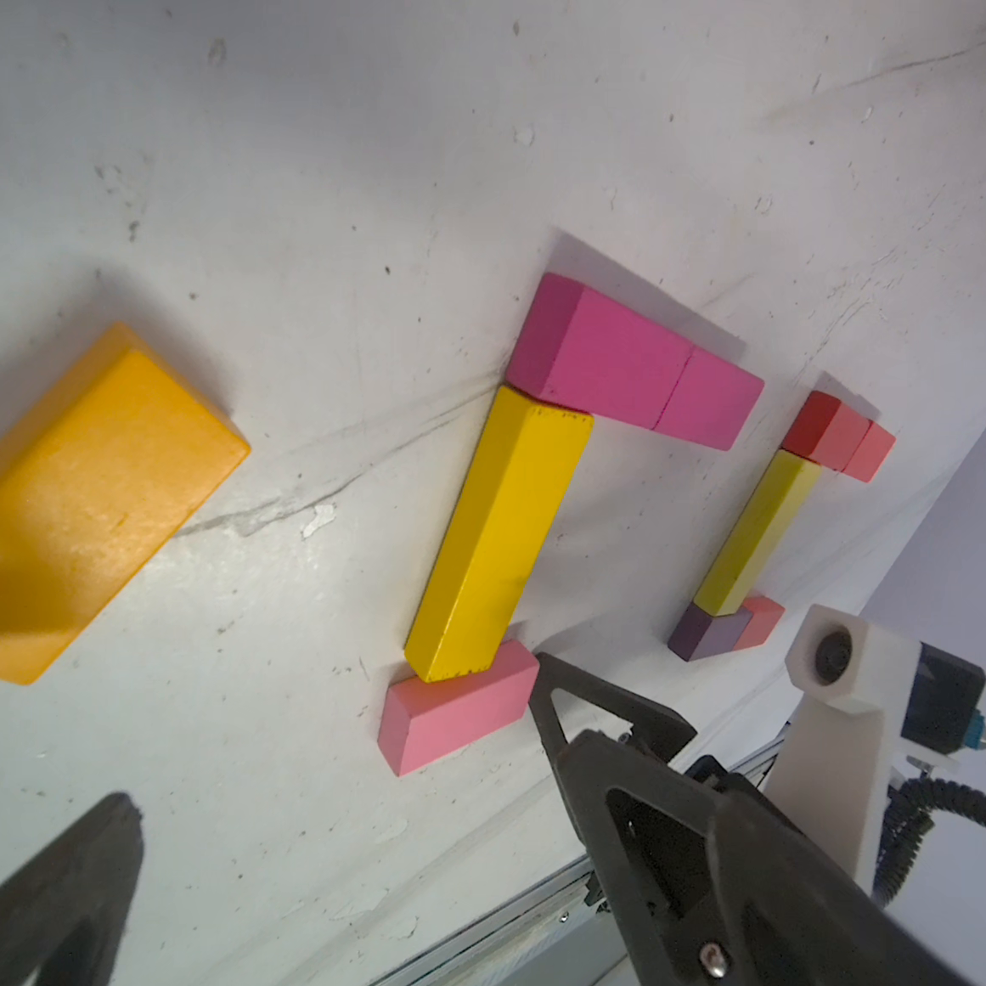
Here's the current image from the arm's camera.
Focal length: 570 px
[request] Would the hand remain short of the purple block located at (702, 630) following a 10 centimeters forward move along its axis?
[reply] Yes
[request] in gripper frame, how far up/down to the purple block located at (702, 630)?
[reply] Down by 4.4 inches
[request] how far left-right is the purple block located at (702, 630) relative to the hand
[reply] Right by 5.8 inches
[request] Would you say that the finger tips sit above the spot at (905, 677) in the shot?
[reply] No
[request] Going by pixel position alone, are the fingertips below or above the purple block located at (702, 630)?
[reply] Below
